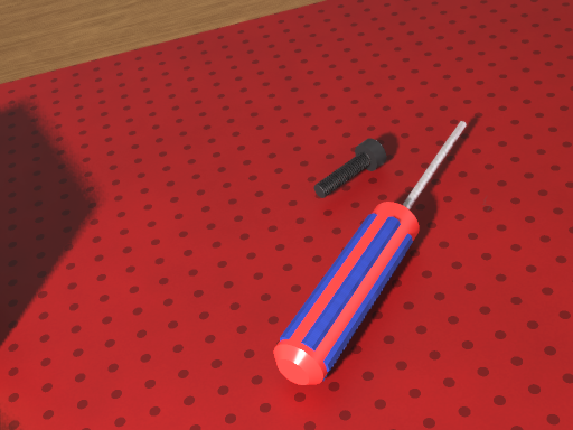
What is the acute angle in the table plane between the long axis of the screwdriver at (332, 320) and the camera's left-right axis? 59 degrees
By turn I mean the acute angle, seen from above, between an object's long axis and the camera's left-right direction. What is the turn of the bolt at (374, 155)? 42 degrees
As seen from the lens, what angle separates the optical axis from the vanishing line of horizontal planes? 41 degrees
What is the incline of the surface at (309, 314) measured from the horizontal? 7 degrees
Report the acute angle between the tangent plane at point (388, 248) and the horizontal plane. 54 degrees
